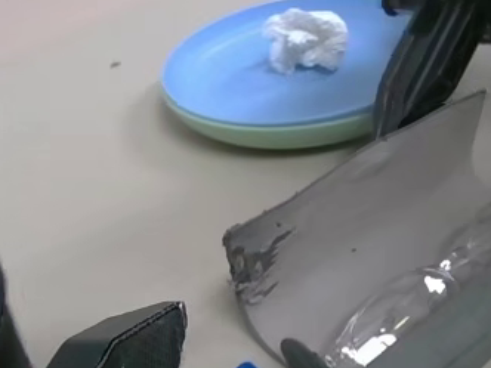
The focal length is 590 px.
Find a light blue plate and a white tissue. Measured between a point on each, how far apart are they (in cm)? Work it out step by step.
Light blue plate: at (221, 80), depth ≈ 42.4 cm
White tissue: at (306, 39), depth ≈ 39.4 cm
Gap across the image ≈ 6.6 cm
Depth gap = 42.4 - 39.4 = 3.0 cm
Straight-line distance = √(gap across the image² + depth gap²) = √(6.6² + 3.0²) = 7.2 cm
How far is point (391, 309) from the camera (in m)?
0.24
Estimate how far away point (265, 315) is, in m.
0.26
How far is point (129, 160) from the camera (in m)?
0.37
